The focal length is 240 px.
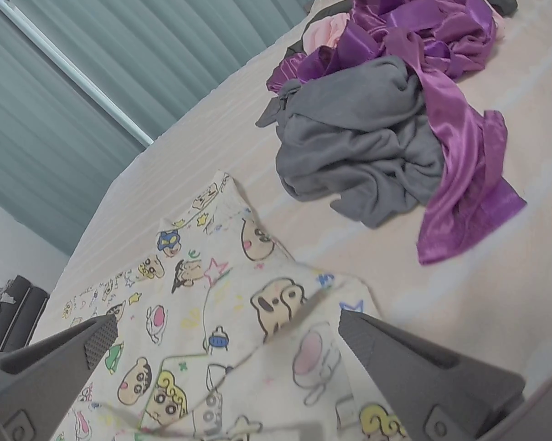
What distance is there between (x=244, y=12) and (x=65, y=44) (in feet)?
3.722

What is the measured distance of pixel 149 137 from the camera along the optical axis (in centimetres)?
136.6

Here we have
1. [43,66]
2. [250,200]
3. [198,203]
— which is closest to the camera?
[250,200]

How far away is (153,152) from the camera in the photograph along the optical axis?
0.893 metres

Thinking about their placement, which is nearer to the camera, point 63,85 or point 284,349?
point 284,349

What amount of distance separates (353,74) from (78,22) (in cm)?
168.5

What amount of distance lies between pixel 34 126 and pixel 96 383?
1861 millimetres

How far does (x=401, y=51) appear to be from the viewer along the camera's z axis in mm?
136

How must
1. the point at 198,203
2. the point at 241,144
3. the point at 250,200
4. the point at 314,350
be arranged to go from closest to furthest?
the point at 314,350 < the point at 250,200 < the point at 198,203 < the point at 241,144

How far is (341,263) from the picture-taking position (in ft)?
0.570

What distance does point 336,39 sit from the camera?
27.9 cm

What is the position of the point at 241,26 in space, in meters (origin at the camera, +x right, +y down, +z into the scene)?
(-0.150, -1.155, 1.128)

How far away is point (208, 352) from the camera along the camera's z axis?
0.163 metres

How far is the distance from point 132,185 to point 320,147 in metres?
0.798

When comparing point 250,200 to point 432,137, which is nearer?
point 432,137

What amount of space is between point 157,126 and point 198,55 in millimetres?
533

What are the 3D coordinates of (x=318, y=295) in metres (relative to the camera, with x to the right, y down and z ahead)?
(0.030, 0.050, 0.160)

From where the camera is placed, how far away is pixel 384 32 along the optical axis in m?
0.176

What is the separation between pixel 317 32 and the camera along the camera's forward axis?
291 millimetres

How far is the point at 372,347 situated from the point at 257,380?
0.304 feet

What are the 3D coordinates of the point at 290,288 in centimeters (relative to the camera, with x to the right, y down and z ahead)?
(1.0, 4.3, 15.0)

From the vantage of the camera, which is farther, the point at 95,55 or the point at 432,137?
the point at 95,55

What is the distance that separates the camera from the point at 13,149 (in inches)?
39.61
